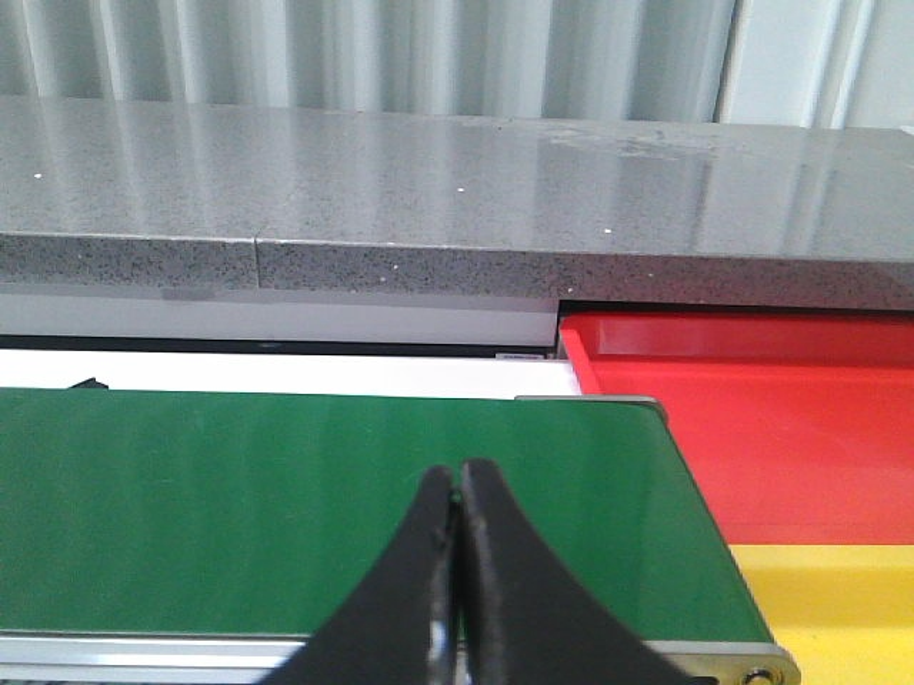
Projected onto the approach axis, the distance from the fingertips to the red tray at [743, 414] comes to 33.1 cm.
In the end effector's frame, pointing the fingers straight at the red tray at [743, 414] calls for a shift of 19.1 cm right and 15.4 cm down.
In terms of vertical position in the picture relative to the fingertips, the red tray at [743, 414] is further up.
